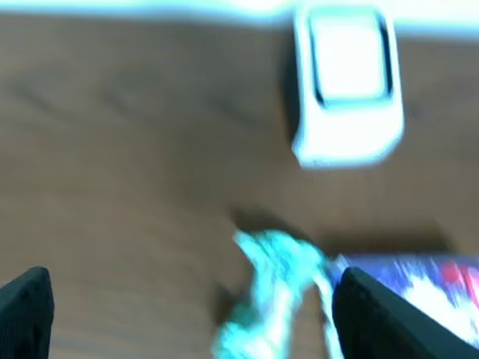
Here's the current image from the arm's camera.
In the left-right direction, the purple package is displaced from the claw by nineteen centimetres to the right.
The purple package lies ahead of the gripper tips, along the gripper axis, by fifteen centimetres.
